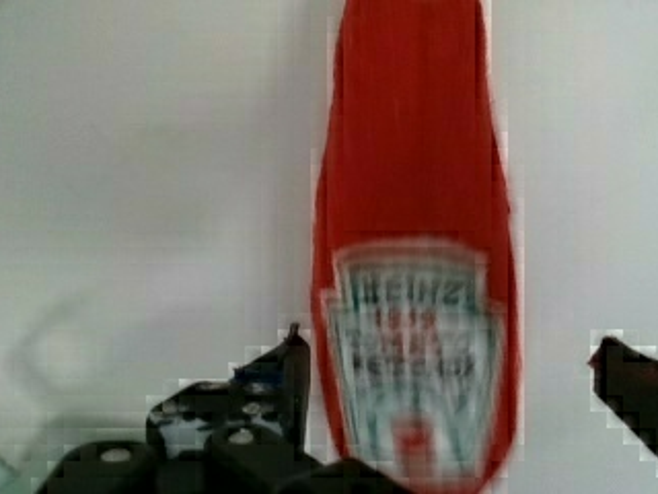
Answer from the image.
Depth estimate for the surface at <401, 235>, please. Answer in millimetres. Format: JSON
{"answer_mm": 185}
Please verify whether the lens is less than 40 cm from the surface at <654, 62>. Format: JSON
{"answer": true}
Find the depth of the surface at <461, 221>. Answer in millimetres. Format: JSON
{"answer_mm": 185}
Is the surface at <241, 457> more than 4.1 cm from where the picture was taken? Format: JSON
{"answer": true}
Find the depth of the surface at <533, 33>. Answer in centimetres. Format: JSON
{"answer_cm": 20.8}
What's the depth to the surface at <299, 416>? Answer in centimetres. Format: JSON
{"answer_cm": 12.2}
